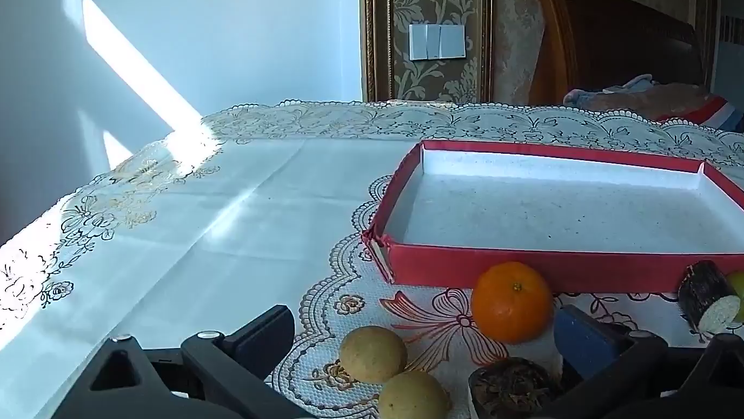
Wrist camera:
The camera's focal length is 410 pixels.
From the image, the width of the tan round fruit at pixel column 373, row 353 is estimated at 1.2 in.
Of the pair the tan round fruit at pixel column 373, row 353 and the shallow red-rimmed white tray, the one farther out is the shallow red-rimmed white tray.
